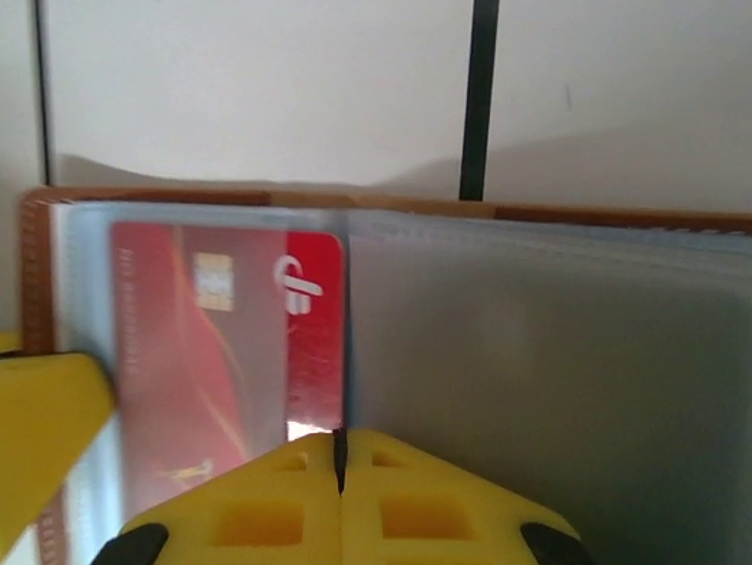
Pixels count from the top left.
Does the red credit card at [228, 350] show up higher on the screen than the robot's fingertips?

yes

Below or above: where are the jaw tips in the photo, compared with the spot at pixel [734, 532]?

above

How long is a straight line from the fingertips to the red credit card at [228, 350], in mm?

31

